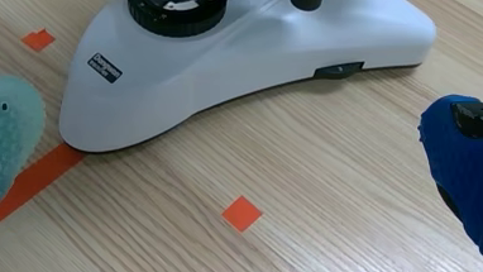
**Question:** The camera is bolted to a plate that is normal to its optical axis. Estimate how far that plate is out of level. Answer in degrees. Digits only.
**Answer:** 34

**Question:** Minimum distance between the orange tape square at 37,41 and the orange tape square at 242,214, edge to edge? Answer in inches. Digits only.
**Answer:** 7.8

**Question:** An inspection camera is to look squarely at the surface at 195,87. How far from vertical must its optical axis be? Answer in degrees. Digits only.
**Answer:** 85

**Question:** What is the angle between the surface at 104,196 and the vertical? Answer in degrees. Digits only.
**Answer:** 90

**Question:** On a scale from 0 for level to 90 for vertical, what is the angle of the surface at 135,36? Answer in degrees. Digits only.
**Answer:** 29

